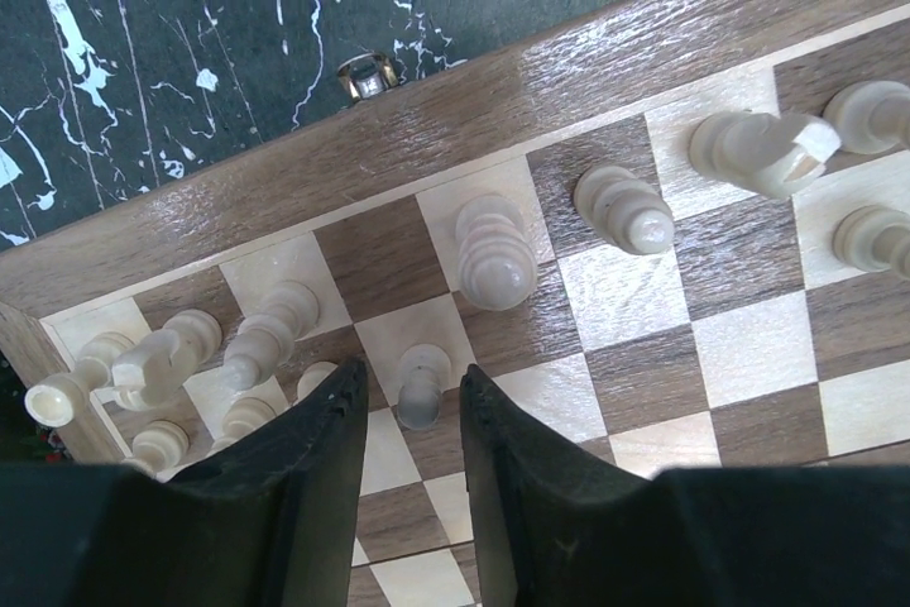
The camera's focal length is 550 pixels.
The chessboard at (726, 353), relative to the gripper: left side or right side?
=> Right
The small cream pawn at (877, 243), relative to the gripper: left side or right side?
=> Right
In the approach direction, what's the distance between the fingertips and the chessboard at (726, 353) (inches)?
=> 0.3 in
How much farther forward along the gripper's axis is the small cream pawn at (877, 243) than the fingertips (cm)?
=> 1.3 cm
